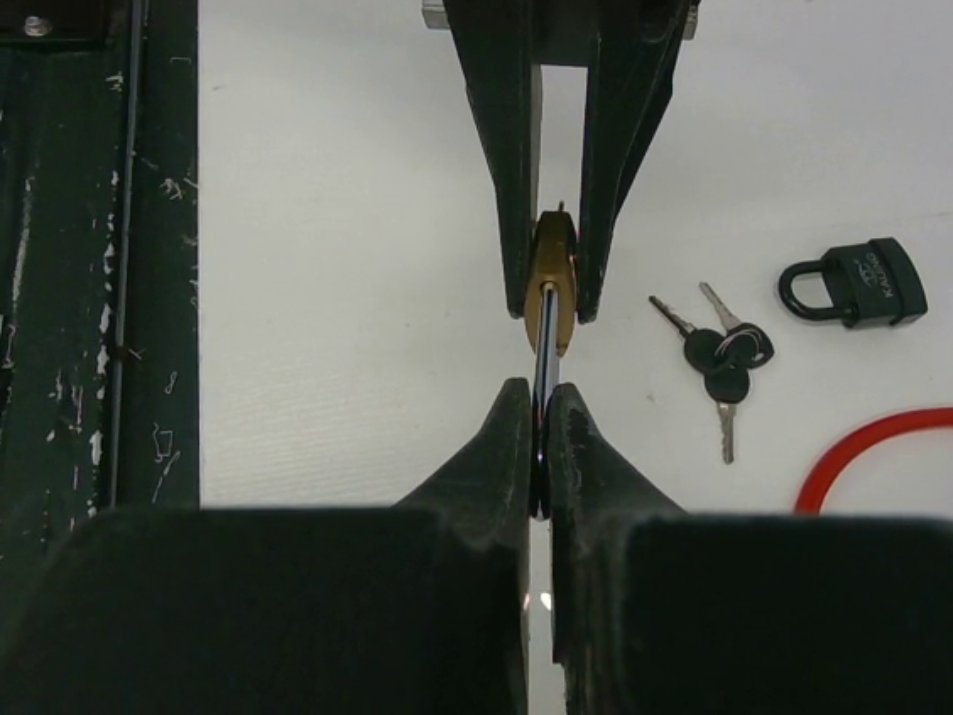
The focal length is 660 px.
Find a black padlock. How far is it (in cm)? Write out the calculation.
Location: (872, 283)
Edges: (785, 302), (915, 275)
Apparent span = √((915 - 785)² + (302 - 275)²) = 133 px
Real span ≈ 8.5 cm
Depth = focal length · real span / apparent span = 660 · 8.5 / 133 = 42.2 cm
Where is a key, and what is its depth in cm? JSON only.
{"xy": [700, 342], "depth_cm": 38.8}
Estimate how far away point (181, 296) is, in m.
0.370
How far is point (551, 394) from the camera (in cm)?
13.3
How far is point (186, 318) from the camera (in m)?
0.366
